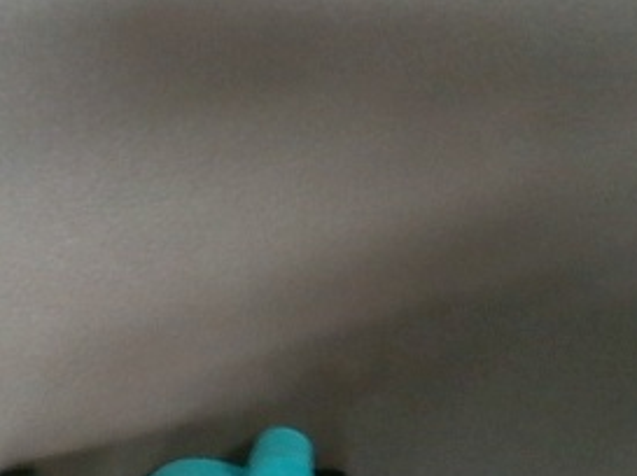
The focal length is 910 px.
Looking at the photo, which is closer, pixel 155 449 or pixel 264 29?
pixel 264 29

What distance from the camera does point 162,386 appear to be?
14.9 cm

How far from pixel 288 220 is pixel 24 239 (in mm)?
42

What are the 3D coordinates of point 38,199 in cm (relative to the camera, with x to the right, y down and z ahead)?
(-4.4, -0.6, 13.7)

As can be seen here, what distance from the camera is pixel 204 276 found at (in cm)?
14.4

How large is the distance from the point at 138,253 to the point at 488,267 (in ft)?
0.18

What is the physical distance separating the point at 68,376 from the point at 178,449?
2.2 centimetres

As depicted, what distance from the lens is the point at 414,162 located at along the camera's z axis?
142 mm

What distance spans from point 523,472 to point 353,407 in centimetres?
3.2

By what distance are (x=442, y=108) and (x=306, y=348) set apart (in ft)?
0.15

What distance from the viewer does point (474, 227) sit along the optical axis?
146mm

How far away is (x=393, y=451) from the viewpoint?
158 millimetres

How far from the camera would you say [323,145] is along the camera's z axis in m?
0.14

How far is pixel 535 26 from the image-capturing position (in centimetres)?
13.7

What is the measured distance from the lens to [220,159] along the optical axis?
13.8cm

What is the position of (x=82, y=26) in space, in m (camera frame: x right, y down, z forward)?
(-0.035, -0.031, 0.130)

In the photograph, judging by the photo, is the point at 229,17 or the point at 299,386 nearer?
the point at 229,17

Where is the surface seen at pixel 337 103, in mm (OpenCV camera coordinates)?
(3, -20, 137)

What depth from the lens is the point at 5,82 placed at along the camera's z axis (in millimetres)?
131
